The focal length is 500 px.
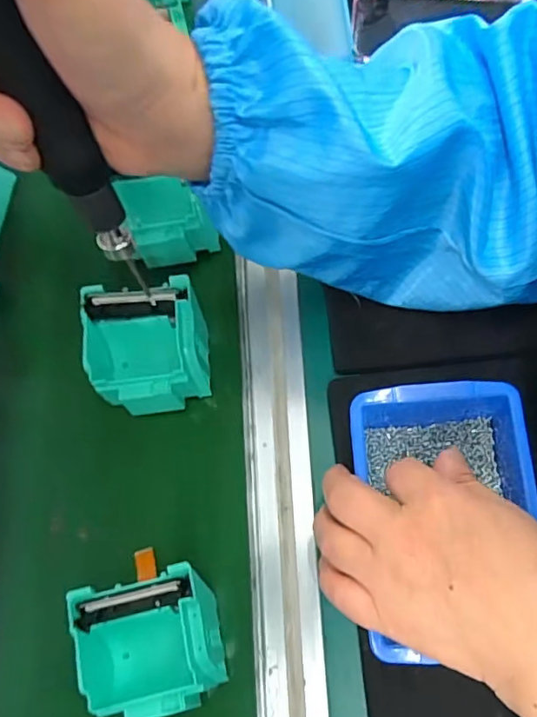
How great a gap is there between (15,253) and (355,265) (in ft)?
0.904

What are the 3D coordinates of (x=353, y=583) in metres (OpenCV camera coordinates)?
(0.042, 0.113, 0.227)

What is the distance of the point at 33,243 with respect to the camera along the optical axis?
454 mm

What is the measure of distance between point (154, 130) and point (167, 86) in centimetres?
1.9

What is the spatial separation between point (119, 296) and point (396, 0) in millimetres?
332

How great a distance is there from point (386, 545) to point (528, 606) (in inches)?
2.74

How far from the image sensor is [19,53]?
24.6cm

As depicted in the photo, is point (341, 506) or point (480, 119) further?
point (480, 119)

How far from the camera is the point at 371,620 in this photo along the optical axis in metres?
0.218

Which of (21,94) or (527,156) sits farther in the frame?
(527,156)

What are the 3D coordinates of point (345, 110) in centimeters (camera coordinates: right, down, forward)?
(3.7, -10.0, 24.0)

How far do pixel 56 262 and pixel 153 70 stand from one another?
10.03 inches

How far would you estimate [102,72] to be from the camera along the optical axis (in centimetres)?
23.7

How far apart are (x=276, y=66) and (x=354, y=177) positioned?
0.175ft

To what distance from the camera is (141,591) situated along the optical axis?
29.0 centimetres

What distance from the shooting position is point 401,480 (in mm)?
246

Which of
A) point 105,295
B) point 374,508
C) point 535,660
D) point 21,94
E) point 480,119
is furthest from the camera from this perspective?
point 105,295

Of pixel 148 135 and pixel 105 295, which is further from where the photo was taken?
pixel 105 295

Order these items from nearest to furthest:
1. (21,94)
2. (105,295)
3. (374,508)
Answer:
(374,508), (21,94), (105,295)

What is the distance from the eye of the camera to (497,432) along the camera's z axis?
0.959 feet

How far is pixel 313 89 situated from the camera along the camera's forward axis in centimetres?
24.2

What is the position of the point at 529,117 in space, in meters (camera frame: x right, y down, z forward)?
(0.148, -0.129, 0.292)

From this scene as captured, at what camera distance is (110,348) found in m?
0.386
